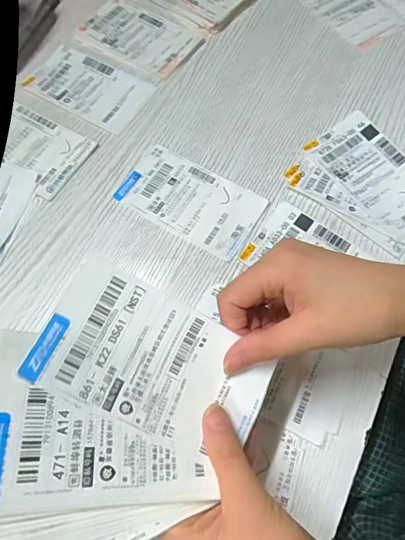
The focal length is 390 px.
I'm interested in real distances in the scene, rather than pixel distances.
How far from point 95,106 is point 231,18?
0.655 ft

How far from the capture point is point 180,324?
23.4cm

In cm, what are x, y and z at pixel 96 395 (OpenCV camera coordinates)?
(-5.6, 6.6, 20.7)

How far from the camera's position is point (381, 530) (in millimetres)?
328

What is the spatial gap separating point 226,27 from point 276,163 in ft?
0.65

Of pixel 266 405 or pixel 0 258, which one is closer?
pixel 266 405

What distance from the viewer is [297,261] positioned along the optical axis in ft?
0.72

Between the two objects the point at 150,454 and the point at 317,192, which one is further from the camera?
the point at 317,192

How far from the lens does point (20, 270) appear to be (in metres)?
0.35

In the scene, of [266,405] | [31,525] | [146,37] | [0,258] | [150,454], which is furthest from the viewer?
[146,37]

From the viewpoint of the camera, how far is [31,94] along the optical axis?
0.42m

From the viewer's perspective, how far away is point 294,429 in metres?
0.29

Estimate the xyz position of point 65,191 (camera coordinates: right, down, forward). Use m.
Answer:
(-0.131, -0.075, 0.378)

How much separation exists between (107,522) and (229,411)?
0.275ft

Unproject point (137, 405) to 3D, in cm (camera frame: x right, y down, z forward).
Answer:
(-3.5, 7.4, 21.4)

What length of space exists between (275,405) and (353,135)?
0.902 feet

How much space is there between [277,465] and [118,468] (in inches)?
5.45

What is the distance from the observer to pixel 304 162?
1.292ft

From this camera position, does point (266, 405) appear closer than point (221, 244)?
Yes

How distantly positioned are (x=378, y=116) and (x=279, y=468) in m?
0.35

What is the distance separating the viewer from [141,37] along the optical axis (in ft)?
1.48

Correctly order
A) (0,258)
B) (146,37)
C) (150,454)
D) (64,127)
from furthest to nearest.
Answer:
1. (146,37)
2. (64,127)
3. (0,258)
4. (150,454)

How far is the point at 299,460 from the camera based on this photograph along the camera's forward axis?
28.8 cm
